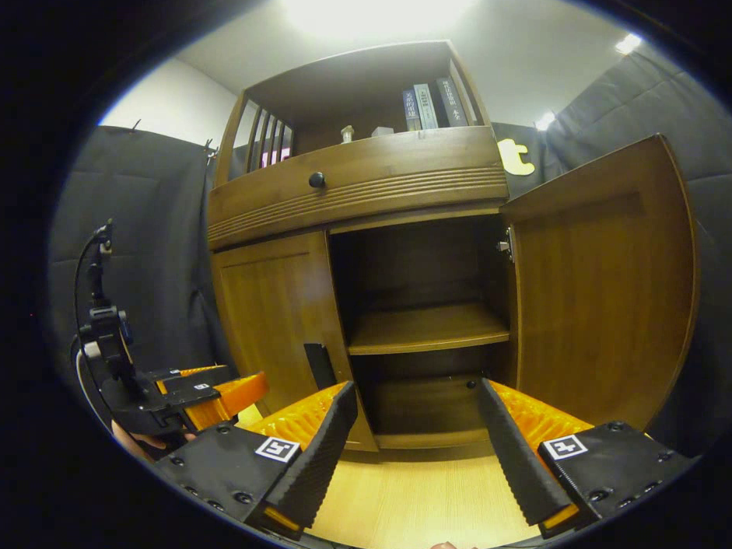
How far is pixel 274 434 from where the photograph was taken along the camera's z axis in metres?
0.084

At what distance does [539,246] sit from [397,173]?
23.2cm

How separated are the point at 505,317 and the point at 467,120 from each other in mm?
470

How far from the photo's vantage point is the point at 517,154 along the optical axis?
0.961 m

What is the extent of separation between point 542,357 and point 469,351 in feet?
1.590

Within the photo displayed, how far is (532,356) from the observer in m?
0.267

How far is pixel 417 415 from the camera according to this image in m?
0.496

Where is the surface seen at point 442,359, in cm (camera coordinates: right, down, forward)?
(23.0, 30.5, 71.3)

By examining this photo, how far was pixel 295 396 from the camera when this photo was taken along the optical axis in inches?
17.18

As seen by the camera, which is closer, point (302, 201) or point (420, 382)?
point (302, 201)

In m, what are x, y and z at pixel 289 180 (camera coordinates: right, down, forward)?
(-0.140, -0.184, 0.395)

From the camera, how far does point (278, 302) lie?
0.417 metres

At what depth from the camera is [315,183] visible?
36.4 centimetres

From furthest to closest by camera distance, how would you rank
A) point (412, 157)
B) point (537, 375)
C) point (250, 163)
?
1. point (250, 163)
2. point (412, 157)
3. point (537, 375)

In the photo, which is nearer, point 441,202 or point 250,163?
point 441,202

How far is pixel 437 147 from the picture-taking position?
326mm

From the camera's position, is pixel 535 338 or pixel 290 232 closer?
pixel 535 338

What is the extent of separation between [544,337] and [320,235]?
358 millimetres

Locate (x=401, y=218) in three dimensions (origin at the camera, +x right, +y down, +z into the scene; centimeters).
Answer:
(4.8, -9.1, 34.8)

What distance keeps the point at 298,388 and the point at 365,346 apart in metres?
0.183

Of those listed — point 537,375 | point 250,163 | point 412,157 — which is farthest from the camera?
point 250,163

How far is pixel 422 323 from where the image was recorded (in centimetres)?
47.4

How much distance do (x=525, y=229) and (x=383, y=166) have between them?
232 mm
